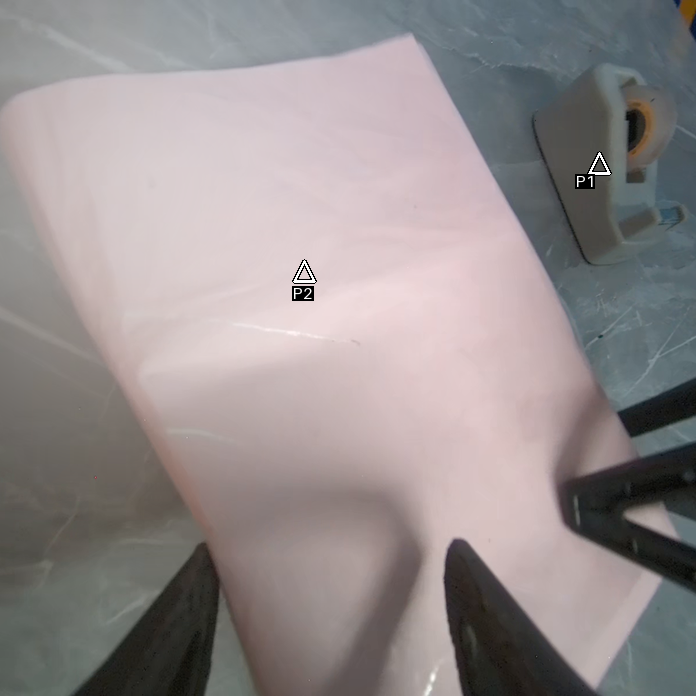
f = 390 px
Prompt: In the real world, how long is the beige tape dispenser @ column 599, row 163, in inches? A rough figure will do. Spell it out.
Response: Five inches.

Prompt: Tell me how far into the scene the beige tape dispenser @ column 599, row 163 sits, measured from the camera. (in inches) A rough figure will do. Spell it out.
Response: Ten inches.

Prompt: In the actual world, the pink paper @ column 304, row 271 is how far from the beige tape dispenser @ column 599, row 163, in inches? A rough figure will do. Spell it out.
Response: Ten inches.

